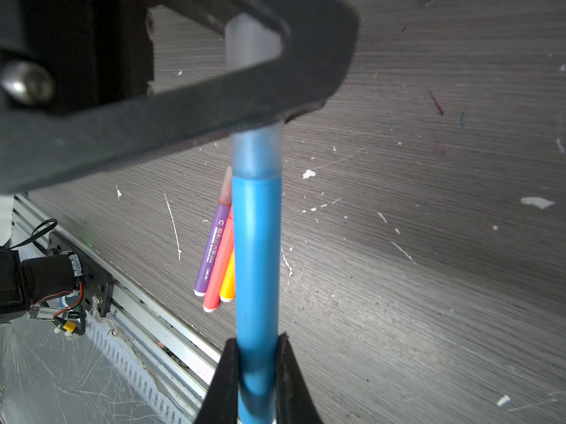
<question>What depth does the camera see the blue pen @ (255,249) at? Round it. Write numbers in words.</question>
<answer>Seven centimetres</answer>
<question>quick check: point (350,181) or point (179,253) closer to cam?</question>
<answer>Point (350,181)</answer>
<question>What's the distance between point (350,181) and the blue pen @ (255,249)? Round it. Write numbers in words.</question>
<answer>Fourteen centimetres</answer>
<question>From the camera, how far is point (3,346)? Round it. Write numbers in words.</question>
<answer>Fifty-three centimetres</answer>
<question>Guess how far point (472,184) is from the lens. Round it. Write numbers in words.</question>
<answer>Sixteen centimetres</answer>
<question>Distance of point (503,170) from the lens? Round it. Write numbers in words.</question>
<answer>Sixteen centimetres</answer>
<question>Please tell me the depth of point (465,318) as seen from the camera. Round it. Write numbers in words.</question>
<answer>Seventeen centimetres</answer>
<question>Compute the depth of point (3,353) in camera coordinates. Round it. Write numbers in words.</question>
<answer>Fifty-three centimetres</answer>
